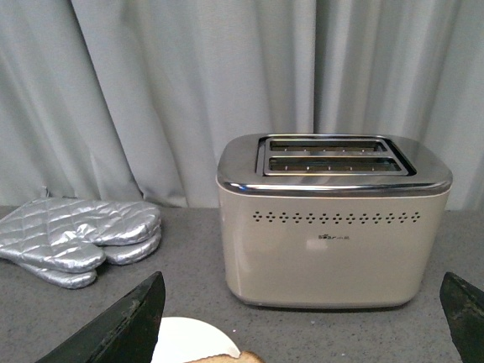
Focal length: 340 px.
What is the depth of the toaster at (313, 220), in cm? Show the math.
True size ≈ 22.9 cm
Edges: (221, 219), (439, 223)
Size in pixels = √((439 − 221)² + (223 − 219)²) = 218 px
Distance from the camera = focal length × true size ÷ size in pixels = 340 × 22.9 ÷ 218 = 35.7 cm
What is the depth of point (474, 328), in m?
0.084
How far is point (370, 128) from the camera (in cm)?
58.4
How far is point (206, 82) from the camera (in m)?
0.501
